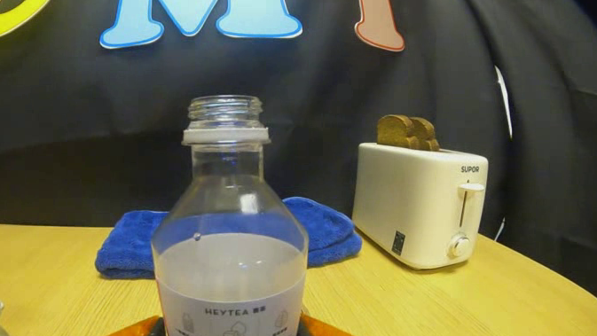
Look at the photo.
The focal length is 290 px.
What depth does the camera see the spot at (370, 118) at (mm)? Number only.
541
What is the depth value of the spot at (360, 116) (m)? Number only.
0.532
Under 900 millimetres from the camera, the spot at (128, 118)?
yep
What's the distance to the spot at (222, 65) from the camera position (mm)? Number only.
429
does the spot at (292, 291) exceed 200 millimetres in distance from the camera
nope
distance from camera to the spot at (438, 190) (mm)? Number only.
303
